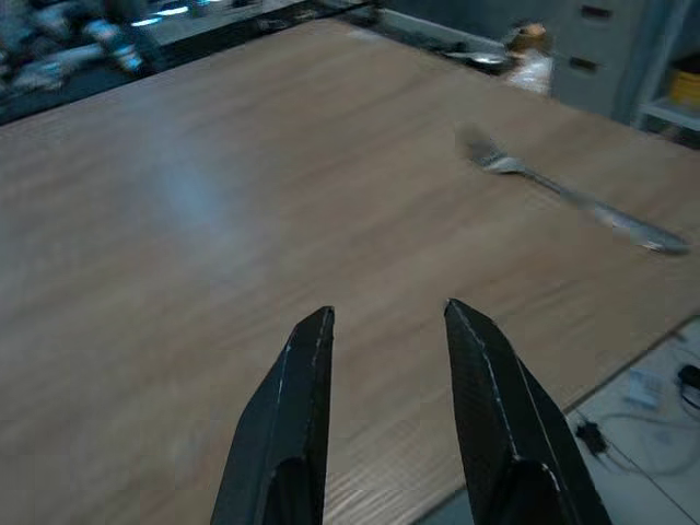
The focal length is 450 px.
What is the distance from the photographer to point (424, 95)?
1.524 ft

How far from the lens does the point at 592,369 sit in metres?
0.21

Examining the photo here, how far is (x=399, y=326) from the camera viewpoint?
252 mm

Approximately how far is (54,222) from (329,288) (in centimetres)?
28.3

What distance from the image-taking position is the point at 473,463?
7.9 centimetres

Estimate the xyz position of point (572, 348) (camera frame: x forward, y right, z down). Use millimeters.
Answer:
(225, 110, 45)

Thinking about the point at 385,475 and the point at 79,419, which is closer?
the point at 385,475

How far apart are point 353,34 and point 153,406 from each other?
0.60m

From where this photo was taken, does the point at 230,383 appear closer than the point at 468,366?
No

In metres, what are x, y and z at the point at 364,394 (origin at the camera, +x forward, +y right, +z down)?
(0.224, 0.005, 0.068)

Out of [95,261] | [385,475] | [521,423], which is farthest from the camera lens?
[95,261]

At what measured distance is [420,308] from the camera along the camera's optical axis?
0.850 ft

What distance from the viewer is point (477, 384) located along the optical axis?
0.08 metres

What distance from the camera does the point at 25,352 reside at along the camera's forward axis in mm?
282

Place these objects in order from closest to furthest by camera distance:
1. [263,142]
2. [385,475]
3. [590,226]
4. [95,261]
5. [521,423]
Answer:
1. [521,423]
2. [385,475]
3. [590,226]
4. [95,261]
5. [263,142]

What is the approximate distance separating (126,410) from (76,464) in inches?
1.24

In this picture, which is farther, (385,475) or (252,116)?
(252,116)

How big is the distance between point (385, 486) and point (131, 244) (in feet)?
0.89

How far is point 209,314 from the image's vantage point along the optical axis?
281 millimetres

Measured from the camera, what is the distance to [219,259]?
319 mm

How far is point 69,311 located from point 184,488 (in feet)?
0.56

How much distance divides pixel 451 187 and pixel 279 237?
0.447 feet

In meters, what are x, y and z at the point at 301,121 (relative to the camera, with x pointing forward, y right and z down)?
(0.464, -0.055, -0.143)
